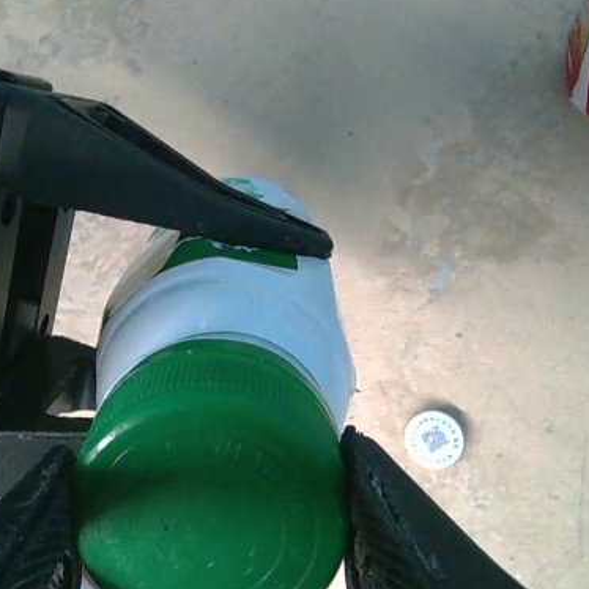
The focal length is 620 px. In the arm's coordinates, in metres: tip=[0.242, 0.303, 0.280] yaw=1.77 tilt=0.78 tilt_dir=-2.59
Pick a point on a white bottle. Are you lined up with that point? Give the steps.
White bottle: at (211, 517)
Going straight down, the gripper lands at: (212, 472)
Offset right in the picture ≈ 0.003 m
Offset up in the picture ≈ -0.006 m
Picture right, in the arm's axes = (cos(yaw), sin(yaw)) = (cos(1.77), sin(1.77)) = (-0.198, 0.980)
Picture up, in the arm's axes = (-sin(yaw), cos(yaw)) = (-0.980, -0.198)
Move = offset right · picture right + offset up · picture up = 0.003 · (-0.198, 0.980) + (-0.006) · (-0.980, -0.198) = (0.005, 0.004) m
Target = tip + move = (0.242, 0.303) + (0.005, 0.004) = (0.247, 0.307) m
Length of the move = √(0.005² + 0.004²) = 0.006 m
Lined up (within 0.02 m)? 0.006 < 0.02, so yes
